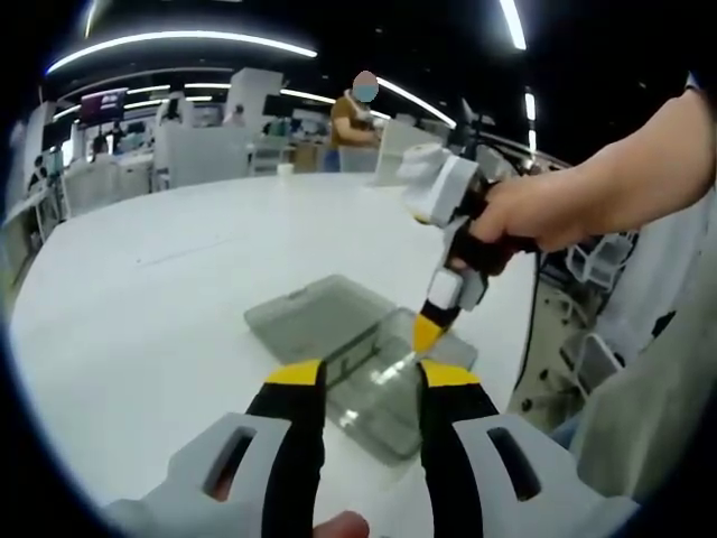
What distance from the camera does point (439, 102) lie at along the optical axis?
4.135 meters

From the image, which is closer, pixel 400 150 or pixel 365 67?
pixel 400 150

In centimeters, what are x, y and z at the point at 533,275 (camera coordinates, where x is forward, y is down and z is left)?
(60.7, 4.4, -50.9)

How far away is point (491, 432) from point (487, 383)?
25.9 centimetres

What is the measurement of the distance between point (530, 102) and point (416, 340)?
5117 mm

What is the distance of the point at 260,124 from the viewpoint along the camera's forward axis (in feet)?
11.159

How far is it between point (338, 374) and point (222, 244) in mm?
370

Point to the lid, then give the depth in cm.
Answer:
(314, 314), 29.6 cm

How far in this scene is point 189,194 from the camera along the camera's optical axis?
678 mm

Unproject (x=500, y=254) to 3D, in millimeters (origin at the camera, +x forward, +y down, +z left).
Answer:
(191, -5, -118)

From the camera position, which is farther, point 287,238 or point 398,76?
point 398,76

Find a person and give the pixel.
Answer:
[359,112]

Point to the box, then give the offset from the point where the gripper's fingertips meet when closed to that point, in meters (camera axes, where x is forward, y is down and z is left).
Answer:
(375, 392), offset (0.107, 0.093, -0.010)

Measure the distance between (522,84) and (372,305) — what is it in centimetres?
474.0

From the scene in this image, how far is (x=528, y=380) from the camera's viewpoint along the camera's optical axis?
44.16 inches

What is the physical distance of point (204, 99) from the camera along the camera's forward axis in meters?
2.851

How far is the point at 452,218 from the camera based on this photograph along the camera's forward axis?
195 mm

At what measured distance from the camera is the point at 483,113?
4.020 meters

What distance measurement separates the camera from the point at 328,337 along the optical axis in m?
0.262
